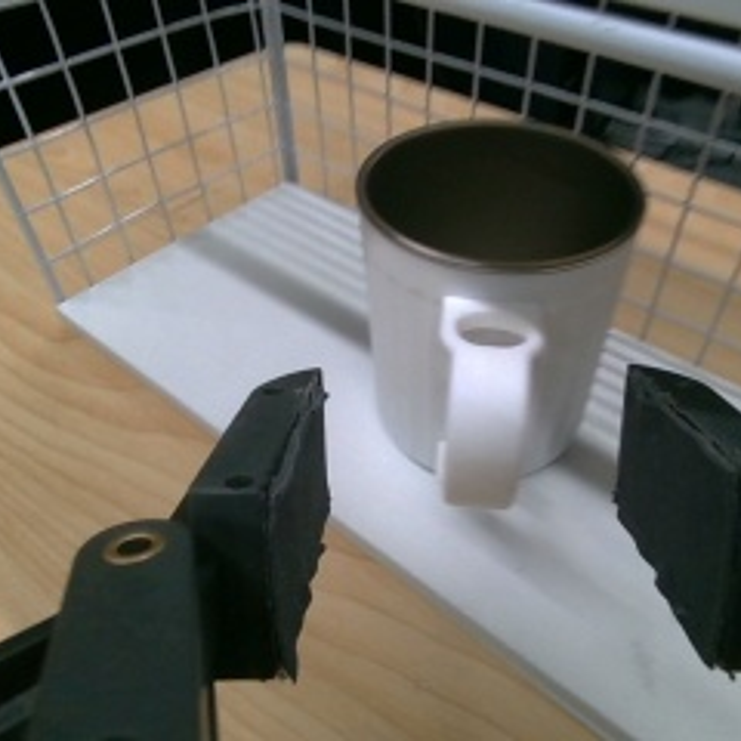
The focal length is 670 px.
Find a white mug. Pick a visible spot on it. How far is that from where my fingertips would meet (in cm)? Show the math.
Where the fingertips would meet: at (471, 409), depth ≈ 11.2 cm
White mug: at (498, 202), depth ≈ 25.3 cm
Ahead = object depth − fingertip depth = 25.3 − 11.2 = 14.1 cm
Right of the fingertips ≈ 2.1 cm
Down from the fingertips ≈ -7.0 cm
Straight-line distance = √(ahead² + right² + down²) = √(14.1² + 2.1² + (-7.0)²) = 15.9 cm
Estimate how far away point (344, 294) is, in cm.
32.4
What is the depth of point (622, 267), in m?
0.19
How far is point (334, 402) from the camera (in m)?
0.27
